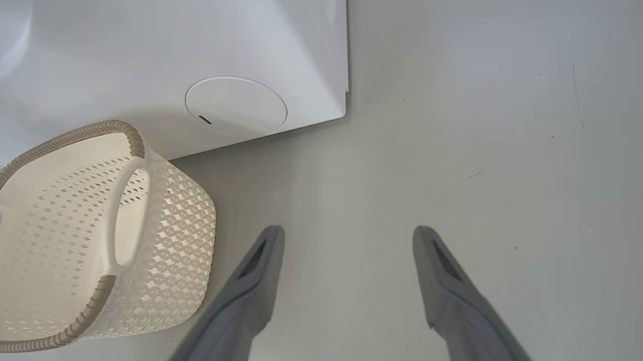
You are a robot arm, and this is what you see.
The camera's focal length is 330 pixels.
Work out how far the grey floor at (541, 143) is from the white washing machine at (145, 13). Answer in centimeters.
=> It's about 35.3 cm.
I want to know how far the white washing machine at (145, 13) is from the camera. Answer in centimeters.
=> Estimated at 24.6 cm.
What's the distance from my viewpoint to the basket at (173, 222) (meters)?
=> It's 0.332 m away.
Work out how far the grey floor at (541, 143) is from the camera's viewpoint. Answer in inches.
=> Depth: 11.4 in.
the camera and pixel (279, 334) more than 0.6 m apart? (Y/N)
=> N.
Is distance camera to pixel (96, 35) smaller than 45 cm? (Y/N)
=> Y.
